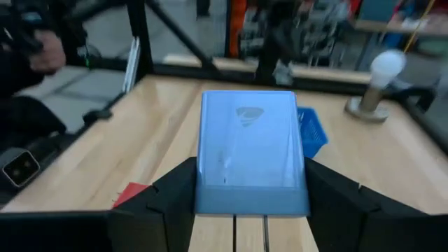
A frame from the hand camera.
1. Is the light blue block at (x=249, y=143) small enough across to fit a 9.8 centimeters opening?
Yes
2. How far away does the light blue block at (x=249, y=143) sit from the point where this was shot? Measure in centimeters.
9.7 centimeters
